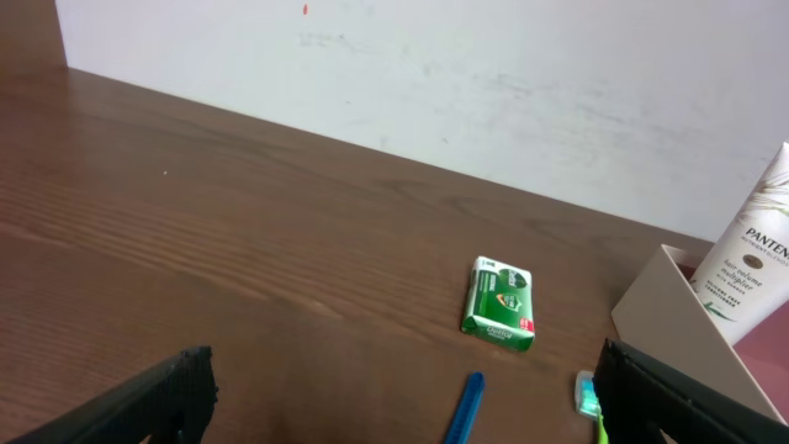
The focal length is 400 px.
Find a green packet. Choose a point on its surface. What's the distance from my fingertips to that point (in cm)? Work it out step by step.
Where the fingertips would meet: pixel (393, 364), depth ≈ 9.5 cm
Green packet: pixel (497, 316), depth ≈ 33.1 cm
Forward = object depth - fingertip depth = 33.1 - 9.5 = 23.6 cm
Right of the fingertips ≈ 8.3 cm
Down from the fingertips ≈ 4.3 cm
Distance = √(forward² + right² + down²) = √(23.6² + 8.3² + 4.3²) = 25.4 cm
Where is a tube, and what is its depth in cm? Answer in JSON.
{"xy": [741, 276], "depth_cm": 29.4}
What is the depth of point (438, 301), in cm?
36.8
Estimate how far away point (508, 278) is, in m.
0.372
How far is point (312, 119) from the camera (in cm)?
60.8
